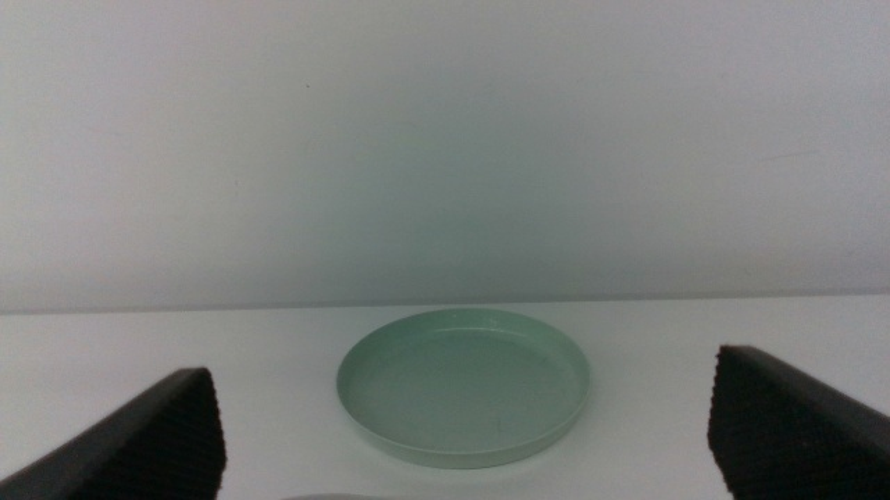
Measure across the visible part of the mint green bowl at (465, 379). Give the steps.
True size: about 18.4 cm
Edges: (337, 388), (588, 388)
Apparent size = 588 - 337 = 251 px
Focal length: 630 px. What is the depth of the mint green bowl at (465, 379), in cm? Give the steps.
Distance from the camera = focal length * true size / apparent size = 630 * 18.4 / 251 = 46.2 cm
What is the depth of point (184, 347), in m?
0.51
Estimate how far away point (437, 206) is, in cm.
64.3
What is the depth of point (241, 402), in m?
0.45
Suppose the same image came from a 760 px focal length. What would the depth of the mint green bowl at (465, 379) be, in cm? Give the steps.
Distance from the camera = focal length * true size / apparent size = 760 * 18.4 / 251 = 55.7 cm
